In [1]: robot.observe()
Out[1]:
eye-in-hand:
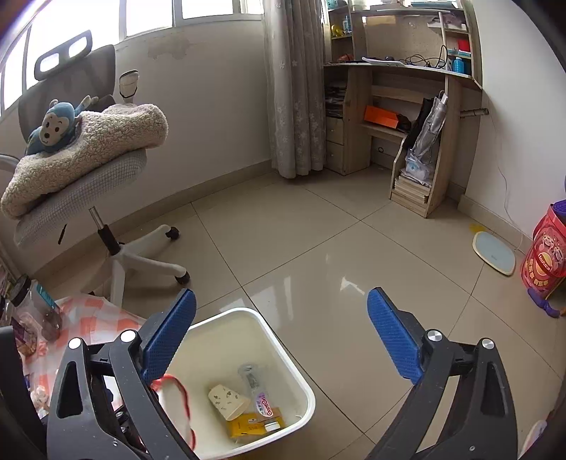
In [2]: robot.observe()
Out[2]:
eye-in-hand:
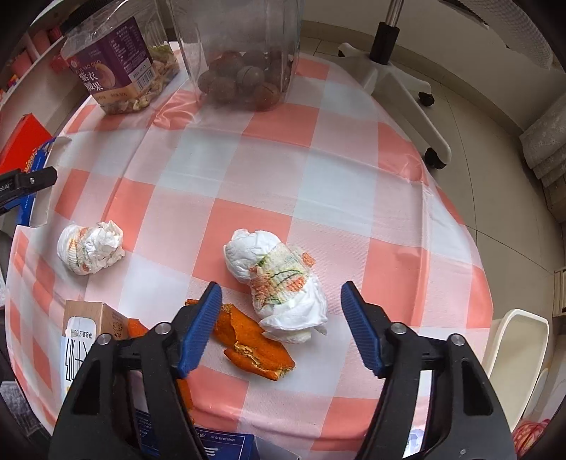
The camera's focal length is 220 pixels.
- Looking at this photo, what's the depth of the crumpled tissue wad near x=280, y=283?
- 0.104 meters
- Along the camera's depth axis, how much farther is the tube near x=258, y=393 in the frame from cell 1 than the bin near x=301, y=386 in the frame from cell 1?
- 0.135 meters
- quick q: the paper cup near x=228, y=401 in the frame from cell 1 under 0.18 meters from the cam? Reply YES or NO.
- NO
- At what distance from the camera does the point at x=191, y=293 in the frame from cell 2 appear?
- 0.131 meters
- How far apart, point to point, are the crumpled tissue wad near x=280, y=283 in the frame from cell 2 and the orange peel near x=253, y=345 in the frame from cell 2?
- 0.039 meters
